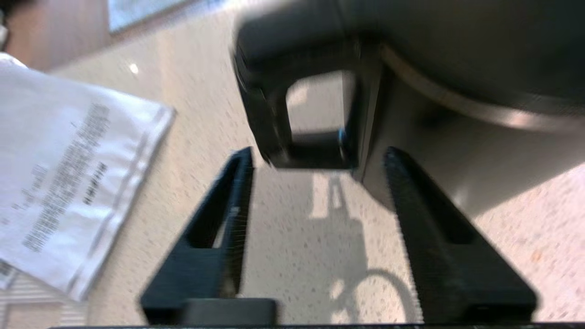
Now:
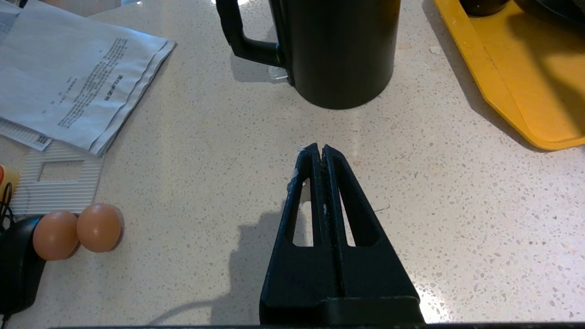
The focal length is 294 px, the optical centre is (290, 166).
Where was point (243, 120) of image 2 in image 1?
[288, 240]
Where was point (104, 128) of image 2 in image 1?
[86, 254]
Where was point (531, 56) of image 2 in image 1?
out of view
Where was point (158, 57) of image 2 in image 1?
[152, 136]
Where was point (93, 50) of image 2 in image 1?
[63, 124]
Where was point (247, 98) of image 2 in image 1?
[290, 201]
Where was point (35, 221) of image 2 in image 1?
out of view
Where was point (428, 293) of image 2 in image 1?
out of view
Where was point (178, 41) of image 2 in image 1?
[177, 106]
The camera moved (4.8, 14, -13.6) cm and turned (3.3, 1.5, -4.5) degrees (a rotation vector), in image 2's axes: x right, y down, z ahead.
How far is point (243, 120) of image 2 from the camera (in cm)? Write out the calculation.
Same point in image 1: (288, 240)
Lens distortion: small
With the camera's turn undone = (288, 240) rotated by (-3.3, -1.5, 4.5) degrees = (274, 258)
Disparity in y = 258 − 120 = 138 px
Pixels from centre = 258 − 166 = 92 px
Depth = (focal length × move down − pixels from centre × move ahead) ÷ disparity = (294 × 14 − 92 × (-13.6)) ÷ 138 = (4116 − (-1251.2)) ÷ 138 = 5367.2 ÷ 138 = 38.9 cm
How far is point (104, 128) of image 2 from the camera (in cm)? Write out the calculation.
Same point in image 1: (86, 254)
Lens distortion: small
With the camera's turn undone = (86, 254) rotated by (-3.3, -1.5, 4.5) degrees = (63, 257)
Disparity in y = 257 − 128 = 129 px
Pixels from centre = 257 − 166 = 91 px
Depth = (focal length × move down − pixels from centre × move ahead) ÷ disparity = (294 × 14 − 91 × (-13.6)) ÷ 129 = (4116 − (-1237.6)) ÷ 129 = 5353.6 ÷ 129 = 41.5 cm
